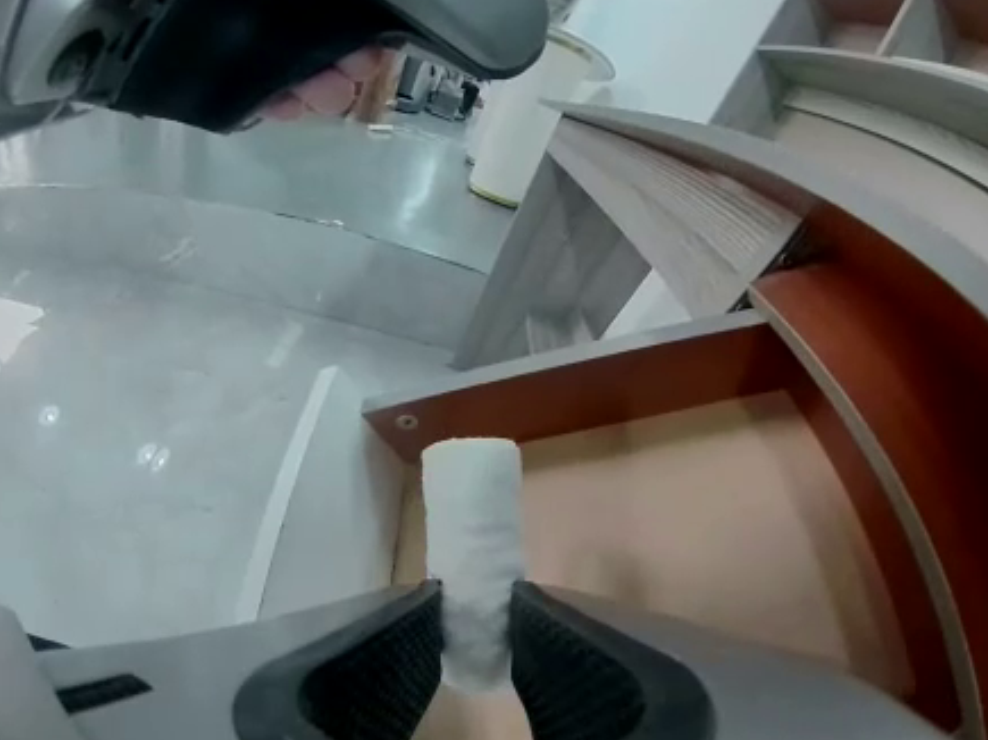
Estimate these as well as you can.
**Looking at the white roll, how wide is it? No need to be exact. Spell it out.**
three centimetres

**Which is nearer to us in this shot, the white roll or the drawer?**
the white roll

